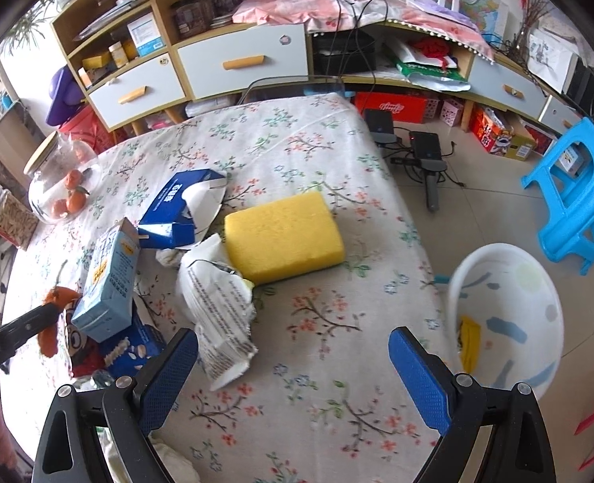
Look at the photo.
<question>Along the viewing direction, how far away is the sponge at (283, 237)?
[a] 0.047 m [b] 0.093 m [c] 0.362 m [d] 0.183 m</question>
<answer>[d] 0.183 m</answer>
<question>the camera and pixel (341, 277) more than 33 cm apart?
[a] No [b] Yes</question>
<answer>[a] No</answer>
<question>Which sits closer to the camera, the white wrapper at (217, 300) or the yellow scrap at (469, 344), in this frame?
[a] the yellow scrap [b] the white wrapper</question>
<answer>[b] the white wrapper</answer>
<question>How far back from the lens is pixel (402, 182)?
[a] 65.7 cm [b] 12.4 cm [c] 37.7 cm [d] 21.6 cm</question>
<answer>[a] 65.7 cm</answer>
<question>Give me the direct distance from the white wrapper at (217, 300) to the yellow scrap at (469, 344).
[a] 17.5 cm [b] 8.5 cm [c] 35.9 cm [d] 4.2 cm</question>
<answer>[c] 35.9 cm</answer>
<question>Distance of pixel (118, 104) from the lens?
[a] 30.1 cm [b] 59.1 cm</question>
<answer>[b] 59.1 cm</answer>
